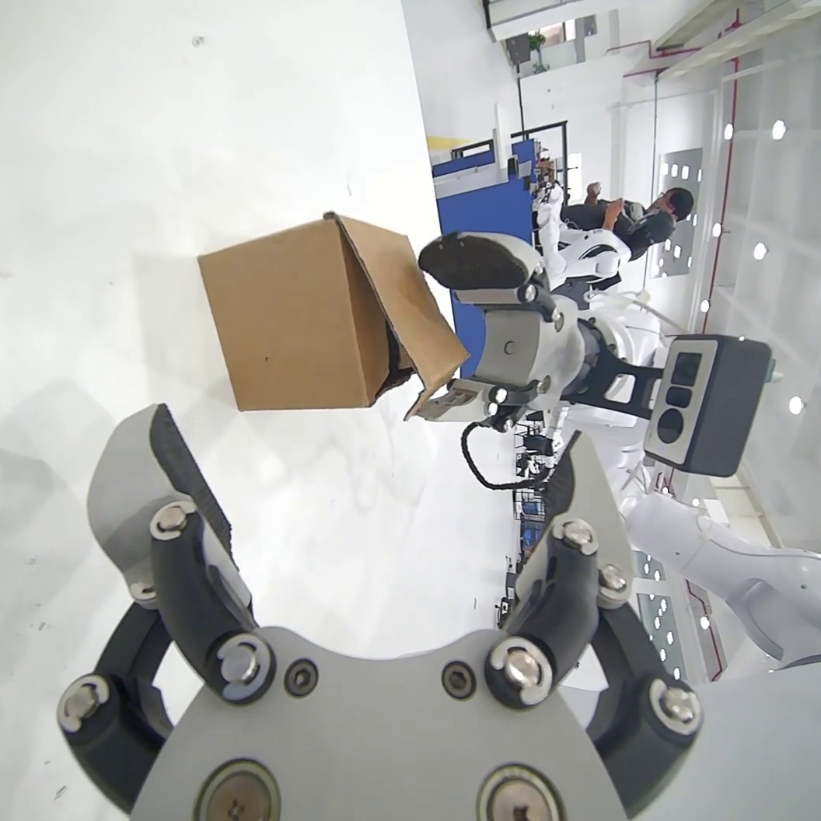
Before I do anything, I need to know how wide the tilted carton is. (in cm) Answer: 11.4 centimeters
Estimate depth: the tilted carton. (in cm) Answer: 17.4 centimeters
